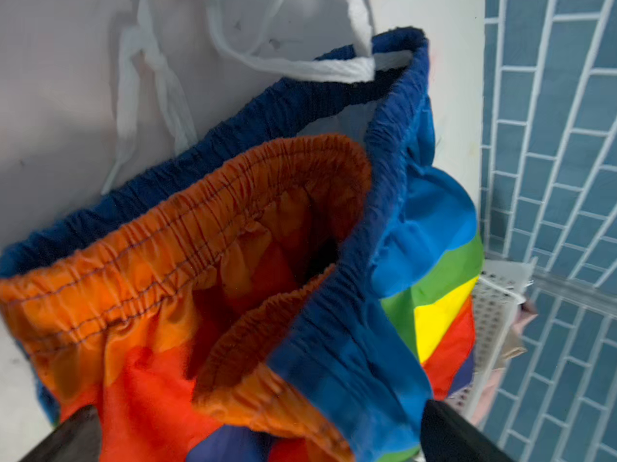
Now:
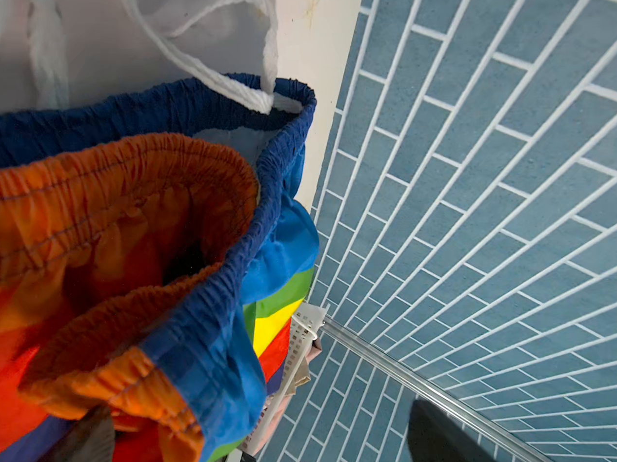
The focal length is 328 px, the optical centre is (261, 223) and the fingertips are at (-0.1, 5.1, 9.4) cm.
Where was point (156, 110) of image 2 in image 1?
[253, 125]
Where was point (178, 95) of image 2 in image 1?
[270, 103]
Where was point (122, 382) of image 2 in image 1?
[257, 400]
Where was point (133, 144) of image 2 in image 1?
[235, 164]
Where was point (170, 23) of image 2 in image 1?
[252, 36]
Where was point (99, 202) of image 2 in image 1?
[214, 226]
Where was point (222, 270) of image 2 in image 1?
[338, 270]
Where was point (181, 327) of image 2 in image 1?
[304, 339]
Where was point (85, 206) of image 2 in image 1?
[201, 234]
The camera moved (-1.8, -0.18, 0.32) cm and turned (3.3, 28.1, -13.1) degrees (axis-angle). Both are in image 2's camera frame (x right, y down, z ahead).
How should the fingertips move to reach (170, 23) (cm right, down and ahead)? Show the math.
In image 1: (252, 36)
Lens distortion: small
With the camera's turn undone = (252, 36) rotated by (-3.3, -28.1, 13.1) degrees = (127, 25)
Shift in x = 127 - 170 = -43 px
Pixels from centre = 127 - 261 = -134 px
Depth = (focal length * move right - pixels from centre * move ahead) / shift = (328 * (-1.8) - (-134) * 0.32) / (-43) = (-590.4 - (-42.88)) / (-43) = -547.52 / (-43) = 12.7 cm
Right of the camera ~ -3.5 cm
Down from the camera ~ -7.3 cm
Offset = (right, down, depth) - fingertips = (-3.5, -7.3, 12.7) - (-0.1, 5.1, 9.4) = (-3.4, -12.4, 3.3) cm
Between the fingers? no
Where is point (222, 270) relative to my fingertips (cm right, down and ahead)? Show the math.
In image 1: (338, 270)
Lens distortion: small
With the camera's turn undone = (338, 270) rotated by (-3.3, -28.1, 13.1) degrees = (160, 288)
Shift in x = 160 - 222 = -62 px
Pixels from centre = 160 - 261 = -101 px
Depth = (focal length * move right - pixels from centre * move ahead) / shift = (328 * (-1.8) - (-101) * 0.32) / (-62) = (-590.4 - (-32.32)) / (-62) = -558.08 / (-62) = 9.0 cm
Right of the camera = (x - centre x) * depth / focal length = (222 - 261) * 9.0 / 328 = -1.1 cm
Down from the camera = (y - centre y) * depth / focal length = (270 - 223) * 9.0 / 328 = 1.3 cm
Offset = (right, down, depth) - fingertips = (-1.1, 1.3, 9.0) - (-0.1, 5.1, 9.4) = (-1.0, -3.8, -0.4) cm
Between the fingers? no
